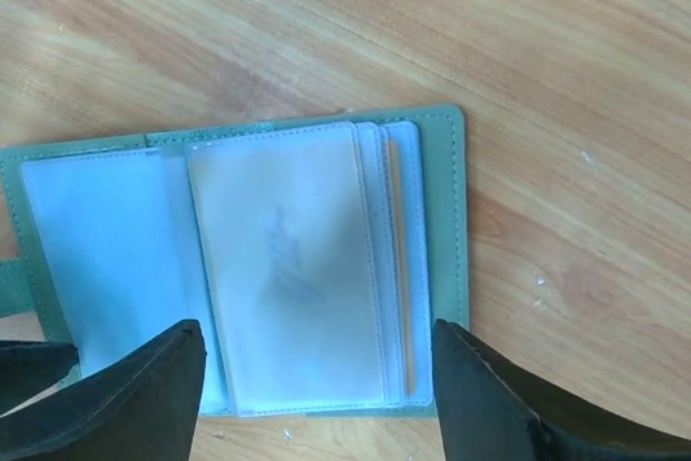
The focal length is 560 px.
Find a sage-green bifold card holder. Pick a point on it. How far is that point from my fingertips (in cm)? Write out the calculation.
Where the fingertips would meet: pixel (294, 337), depth ≈ 14.9 cm
Sage-green bifold card holder: pixel (274, 231), depth ≈ 18.0 cm
Ahead = object depth - fingertip depth = 18.0 - 14.9 = 3.1 cm
Right of the fingertips ≈ -0.8 cm
Down from the fingertips ≈ -3.1 cm
Total distance = √(ahead² + right² + down²) = √(3.1² + (-0.8)² + (-3.1)²) = 4.5 cm
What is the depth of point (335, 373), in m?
0.190
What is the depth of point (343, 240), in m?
0.178
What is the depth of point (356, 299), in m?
0.183
